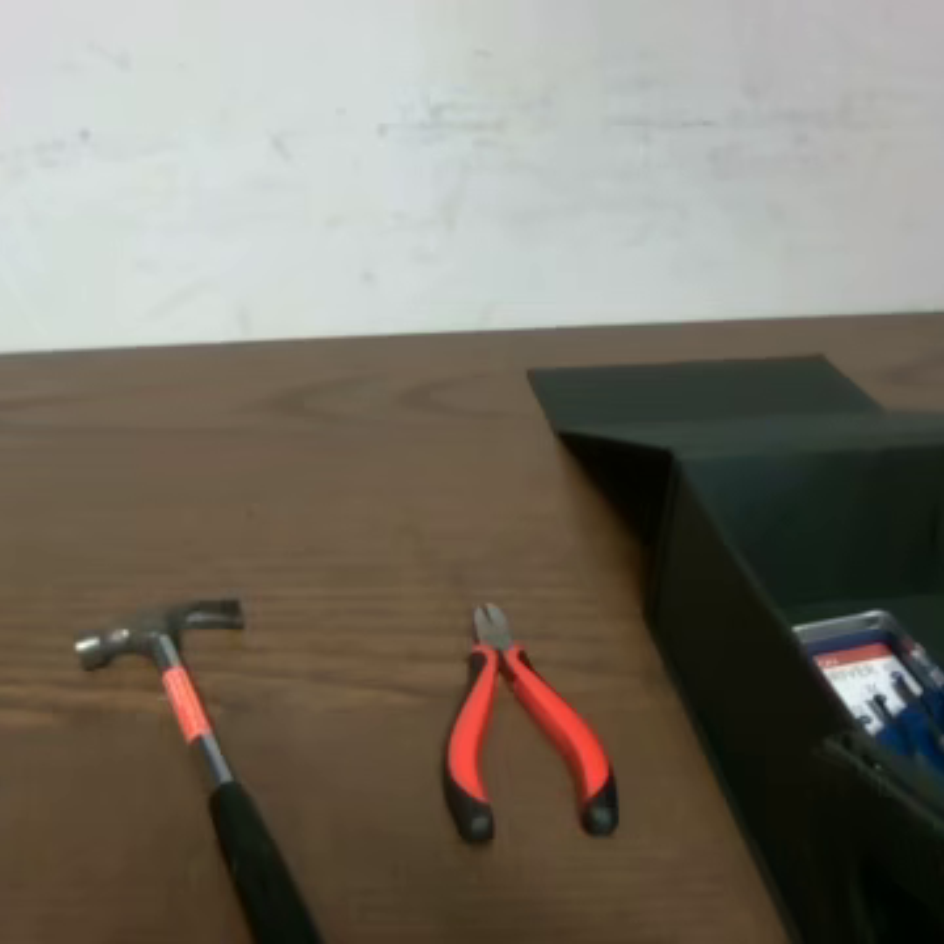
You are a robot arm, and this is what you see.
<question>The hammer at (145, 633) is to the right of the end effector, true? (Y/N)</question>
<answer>N</answer>
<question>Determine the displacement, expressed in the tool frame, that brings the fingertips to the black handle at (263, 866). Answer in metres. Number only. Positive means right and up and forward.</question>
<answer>[-0.040, -0.148, 0.108]</answer>
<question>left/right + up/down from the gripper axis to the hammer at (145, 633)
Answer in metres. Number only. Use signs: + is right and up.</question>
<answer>[-0.100, -0.136]</answer>
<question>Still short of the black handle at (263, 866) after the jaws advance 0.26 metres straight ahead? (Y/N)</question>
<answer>N</answer>
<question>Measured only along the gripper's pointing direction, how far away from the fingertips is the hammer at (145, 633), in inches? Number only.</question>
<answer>8.2</answer>
